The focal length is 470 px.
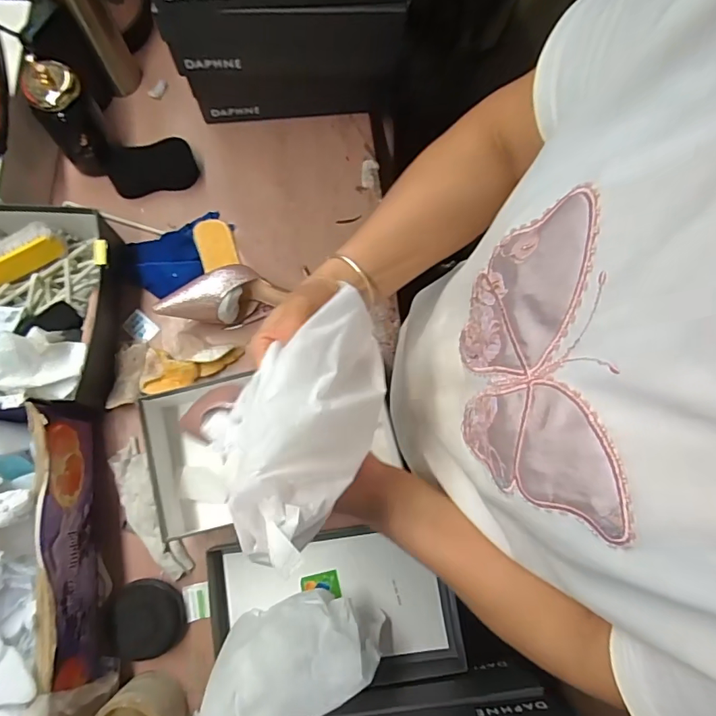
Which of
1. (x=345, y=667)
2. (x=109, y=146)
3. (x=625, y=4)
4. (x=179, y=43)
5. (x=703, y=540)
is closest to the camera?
(x=703, y=540)

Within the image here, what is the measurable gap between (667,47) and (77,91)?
0.658m

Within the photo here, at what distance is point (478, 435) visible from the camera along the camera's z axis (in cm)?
34.0

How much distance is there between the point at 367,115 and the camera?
0.765m

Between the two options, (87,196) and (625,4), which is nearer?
(625,4)

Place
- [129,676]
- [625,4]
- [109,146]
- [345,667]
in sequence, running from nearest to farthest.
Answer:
[625,4] → [345,667] → [129,676] → [109,146]

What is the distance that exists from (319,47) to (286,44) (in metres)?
0.041

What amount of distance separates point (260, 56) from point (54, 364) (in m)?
0.465

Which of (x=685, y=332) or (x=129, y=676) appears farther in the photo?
(x=129, y=676)

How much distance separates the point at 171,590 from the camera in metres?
0.568

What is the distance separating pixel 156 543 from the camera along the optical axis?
57.0 cm

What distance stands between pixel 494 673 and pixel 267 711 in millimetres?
266

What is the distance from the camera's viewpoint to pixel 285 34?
1.964 feet

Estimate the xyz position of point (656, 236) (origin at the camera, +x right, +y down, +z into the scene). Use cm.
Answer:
(13.4, -5.4, 22.5)

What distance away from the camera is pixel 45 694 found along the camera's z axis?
1.373ft

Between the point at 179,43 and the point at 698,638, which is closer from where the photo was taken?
the point at 698,638

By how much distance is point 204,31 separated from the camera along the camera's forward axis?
0.585m

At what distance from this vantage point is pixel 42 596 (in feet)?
1.467

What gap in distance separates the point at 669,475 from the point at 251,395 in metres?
0.230

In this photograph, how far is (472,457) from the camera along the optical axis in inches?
13.90

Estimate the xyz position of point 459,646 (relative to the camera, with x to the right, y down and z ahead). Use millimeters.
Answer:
(128, 365, 570)

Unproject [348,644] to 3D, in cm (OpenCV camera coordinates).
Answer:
(-1.0, 30.6, 47.5)

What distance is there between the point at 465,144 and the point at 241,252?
1.333ft
